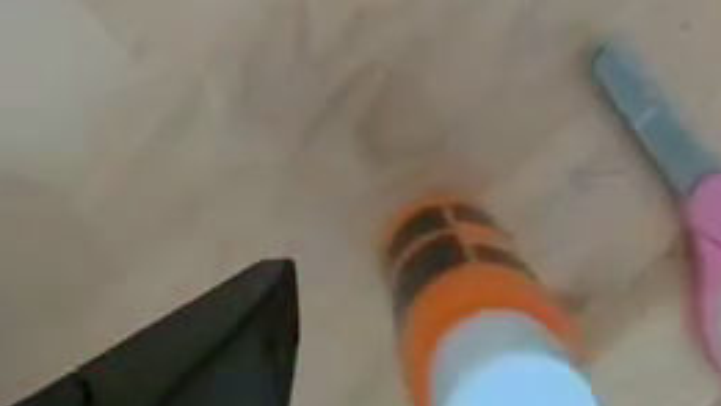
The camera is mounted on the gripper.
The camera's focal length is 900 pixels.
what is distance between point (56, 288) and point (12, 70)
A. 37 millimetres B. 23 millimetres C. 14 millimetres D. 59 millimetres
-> D
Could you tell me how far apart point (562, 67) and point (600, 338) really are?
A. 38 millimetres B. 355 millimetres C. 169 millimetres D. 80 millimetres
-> D
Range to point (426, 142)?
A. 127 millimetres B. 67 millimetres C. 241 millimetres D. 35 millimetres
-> C
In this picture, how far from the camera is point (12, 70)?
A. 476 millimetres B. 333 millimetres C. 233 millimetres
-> C
